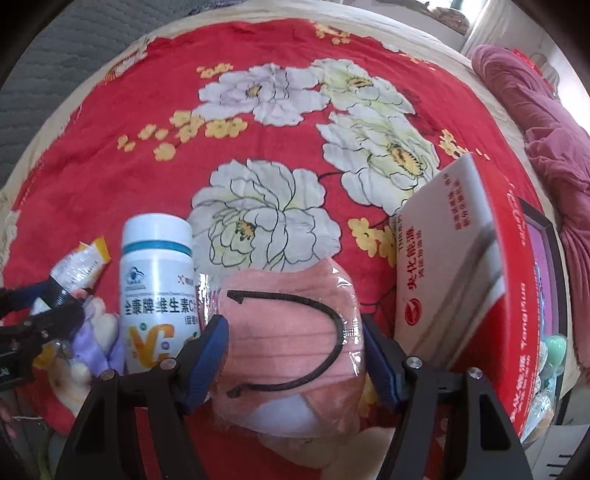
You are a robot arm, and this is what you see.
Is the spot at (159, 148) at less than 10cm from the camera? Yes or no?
no

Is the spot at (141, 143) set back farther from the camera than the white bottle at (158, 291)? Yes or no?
yes

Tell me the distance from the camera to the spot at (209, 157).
16.7cm

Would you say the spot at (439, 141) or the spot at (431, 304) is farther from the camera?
the spot at (439, 141)

